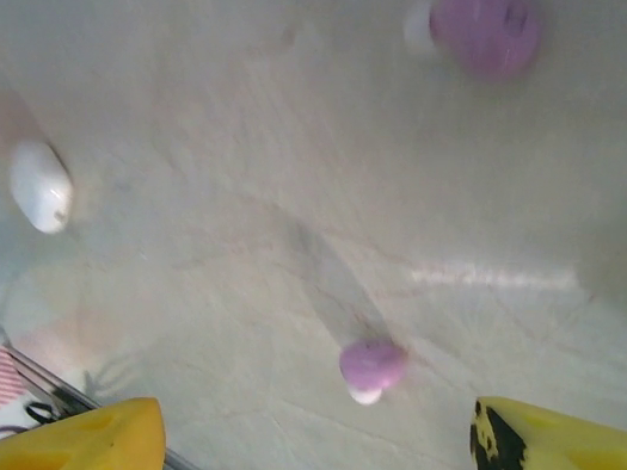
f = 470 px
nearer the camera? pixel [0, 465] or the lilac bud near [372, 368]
Pixel [0, 465].
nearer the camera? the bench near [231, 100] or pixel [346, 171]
Pixel [346, 171].
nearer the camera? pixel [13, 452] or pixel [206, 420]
Pixel [13, 452].
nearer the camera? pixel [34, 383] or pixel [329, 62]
Pixel [329, 62].
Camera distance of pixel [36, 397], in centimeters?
Approximately 63.9 centimeters.
